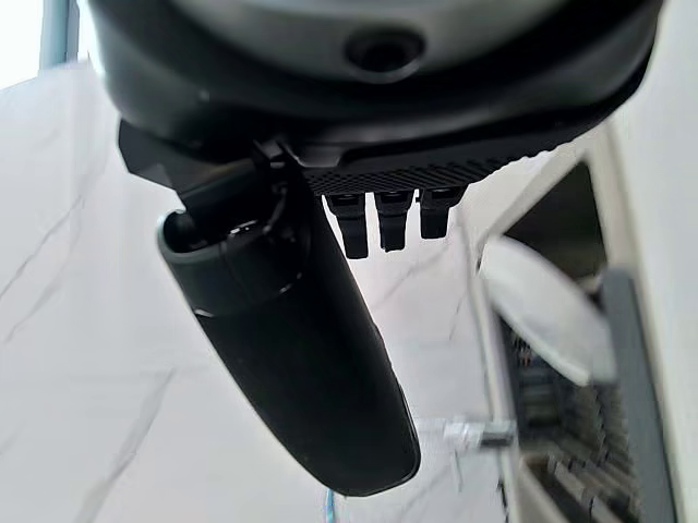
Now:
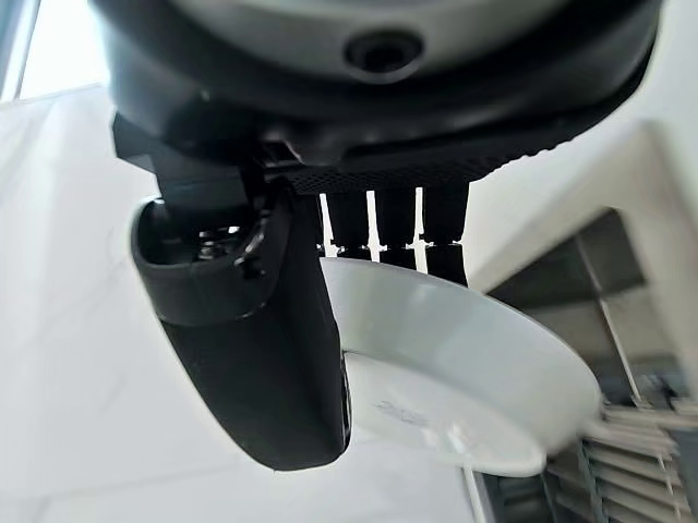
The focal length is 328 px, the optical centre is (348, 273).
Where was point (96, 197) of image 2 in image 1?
hidden
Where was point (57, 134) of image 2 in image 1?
hidden
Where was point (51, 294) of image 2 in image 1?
hidden
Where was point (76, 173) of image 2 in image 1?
hidden
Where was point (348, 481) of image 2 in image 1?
[405, 369]
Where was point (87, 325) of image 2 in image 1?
hidden
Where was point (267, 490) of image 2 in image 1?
hidden
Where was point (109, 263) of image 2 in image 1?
hidden
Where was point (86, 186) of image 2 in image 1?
hidden
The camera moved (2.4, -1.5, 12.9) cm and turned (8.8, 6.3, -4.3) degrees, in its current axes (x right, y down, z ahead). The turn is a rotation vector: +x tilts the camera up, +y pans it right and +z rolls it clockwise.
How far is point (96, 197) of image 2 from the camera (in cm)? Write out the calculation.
In image 1: hidden, so can't triangulate
Depth ≈ 64.8 cm
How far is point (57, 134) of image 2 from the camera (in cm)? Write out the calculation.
In image 1: hidden, so can't triangulate
Depth ≈ 70.5 cm
